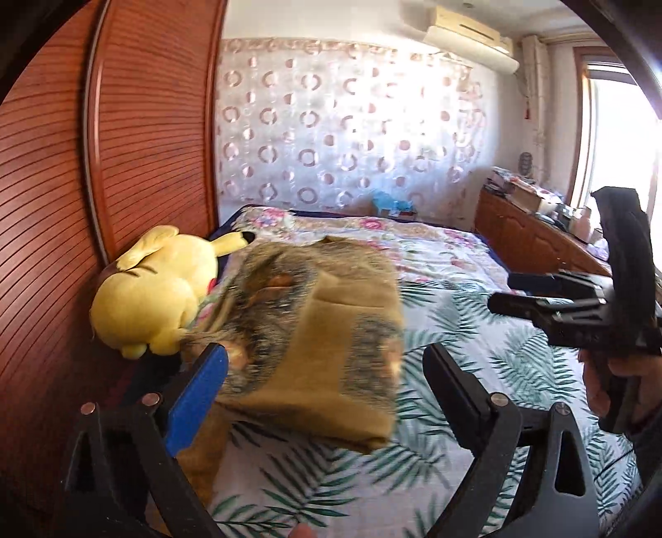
So how much further back is the spot at pixel (274, 170) than the spot at pixel (328, 229), then? Report lengths in centimeters. 59 cm.
So how much further back is the spot at pixel (348, 176) than the spot at pixel (194, 288), then? Report lengths in centimeters. 132 cm.
So how much further back is the spot at pixel (168, 376) than the spot at pixel (442, 308), then? Report lengths in centimeters. 9 cm.
Distance between the spot at pixel (442, 308) and the spot at pixel (348, 176) please
Report lengths in centimeters. 171 cm.
How far are the spot at pixel (290, 123) and the spot at pixel (194, 288) from each other? Report lengths in centimeters. 159 cm.
So how far away from us is the spot at pixel (290, 123) in this picture? Report lengths in centimeters. 161 cm.
